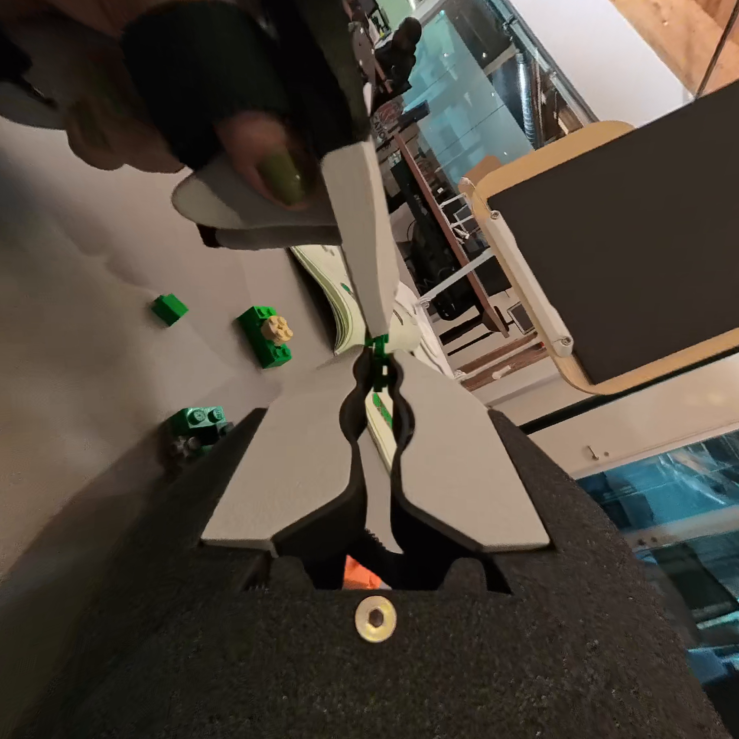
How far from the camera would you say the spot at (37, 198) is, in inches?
approx. 5.3 in
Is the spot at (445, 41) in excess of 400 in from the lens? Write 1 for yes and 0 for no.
0
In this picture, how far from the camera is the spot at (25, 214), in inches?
approx. 5.0 in
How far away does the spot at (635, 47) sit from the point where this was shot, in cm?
approx. 342.9 cm
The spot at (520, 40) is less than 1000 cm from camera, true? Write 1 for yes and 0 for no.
1
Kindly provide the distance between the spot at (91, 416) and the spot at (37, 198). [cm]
approx. 8.7 cm
